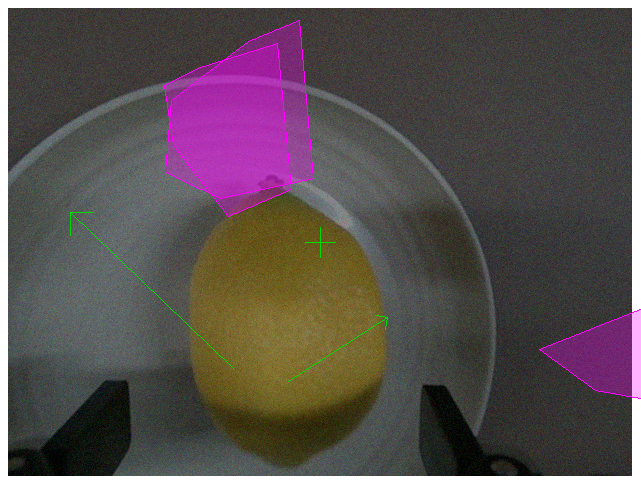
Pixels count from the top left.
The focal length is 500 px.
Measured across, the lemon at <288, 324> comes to 6.9 cm.
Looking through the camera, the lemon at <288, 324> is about 13.3 cm away.
